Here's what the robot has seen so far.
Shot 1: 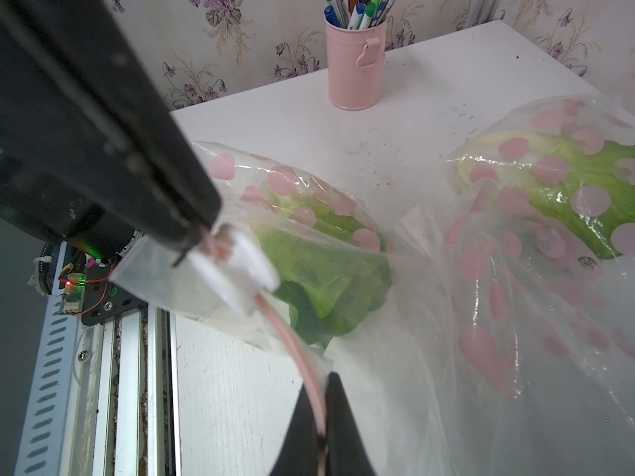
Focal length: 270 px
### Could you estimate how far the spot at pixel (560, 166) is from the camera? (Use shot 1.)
25.8 cm

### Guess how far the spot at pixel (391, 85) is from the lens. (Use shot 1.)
48.2 cm

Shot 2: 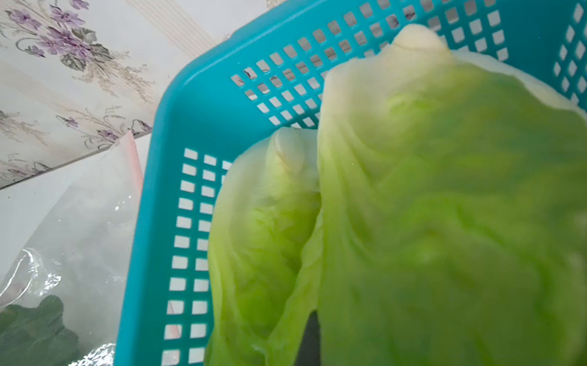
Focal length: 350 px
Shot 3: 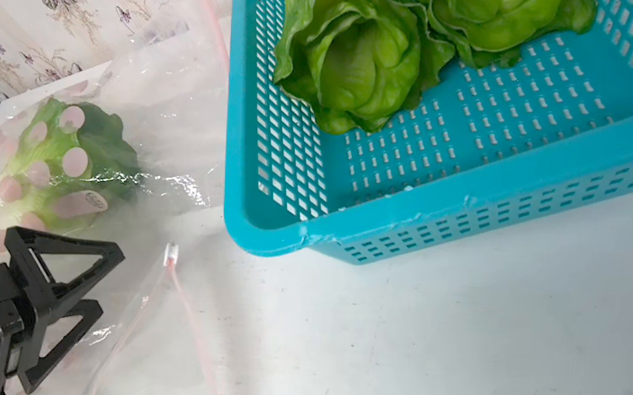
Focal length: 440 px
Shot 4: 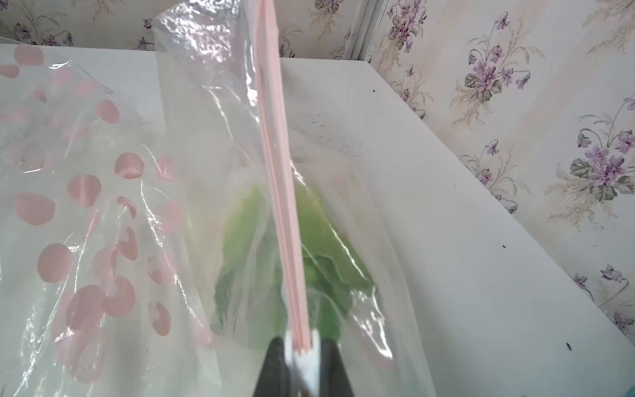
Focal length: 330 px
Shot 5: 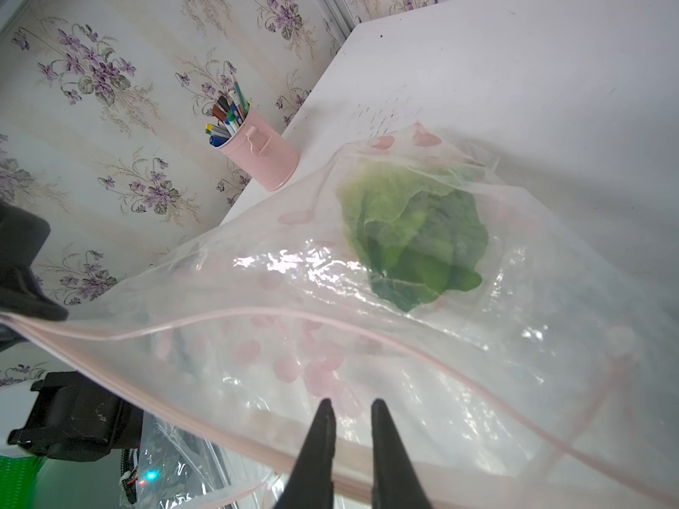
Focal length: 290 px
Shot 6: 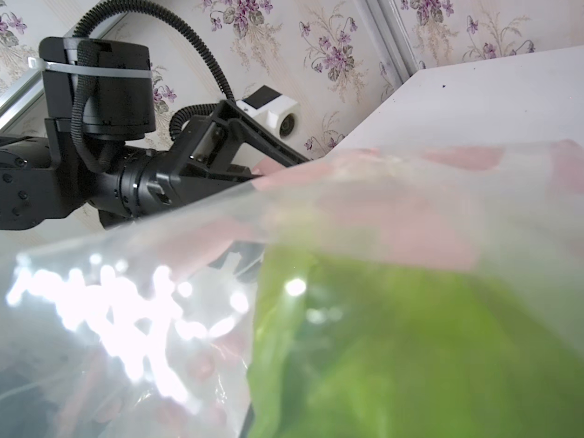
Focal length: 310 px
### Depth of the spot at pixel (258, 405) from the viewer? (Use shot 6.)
13.1 cm

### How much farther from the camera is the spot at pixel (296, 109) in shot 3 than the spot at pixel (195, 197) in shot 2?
11.4 cm

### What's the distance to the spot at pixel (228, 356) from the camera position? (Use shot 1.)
28.5 cm

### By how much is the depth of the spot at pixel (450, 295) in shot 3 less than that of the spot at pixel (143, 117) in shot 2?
20.4 cm

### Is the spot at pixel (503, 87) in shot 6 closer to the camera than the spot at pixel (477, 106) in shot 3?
No

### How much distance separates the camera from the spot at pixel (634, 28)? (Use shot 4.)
39.9 cm

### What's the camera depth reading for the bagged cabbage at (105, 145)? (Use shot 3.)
40.4 cm

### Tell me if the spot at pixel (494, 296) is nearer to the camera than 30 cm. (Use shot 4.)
No

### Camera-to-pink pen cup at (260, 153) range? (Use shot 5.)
48.8 cm

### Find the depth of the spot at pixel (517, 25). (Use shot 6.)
45.3 cm

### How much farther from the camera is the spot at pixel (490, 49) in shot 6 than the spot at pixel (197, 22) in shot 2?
16.1 cm

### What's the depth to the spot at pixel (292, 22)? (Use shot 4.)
70.1 cm

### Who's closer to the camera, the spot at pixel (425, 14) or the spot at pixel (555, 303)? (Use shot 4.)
The spot at pixel (555, 303)

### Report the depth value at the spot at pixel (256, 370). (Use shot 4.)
25.9 cm

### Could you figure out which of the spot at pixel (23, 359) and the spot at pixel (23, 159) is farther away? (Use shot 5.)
The spot at pixel (23, 359)

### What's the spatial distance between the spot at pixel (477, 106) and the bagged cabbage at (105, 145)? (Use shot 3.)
32.7 cm

